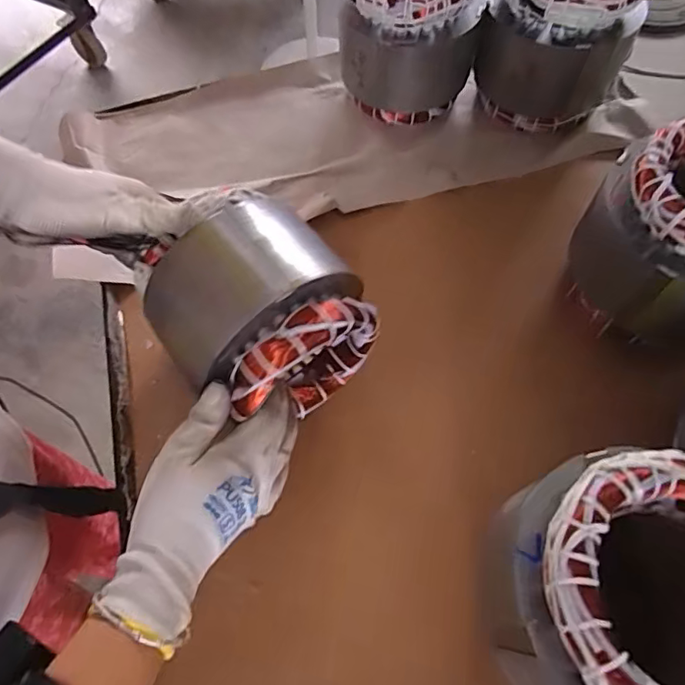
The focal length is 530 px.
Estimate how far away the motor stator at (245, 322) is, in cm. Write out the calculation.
Endpoints: (181, 233), (333, 395)
Real size ≈ 17.6 cm
Size in pixels = √((333 − 181)² + (395 − 233)²) = 222 px
Depth = focal length × real size / size in pixels = 530 × 17.6 / 222 = 42.0 cm
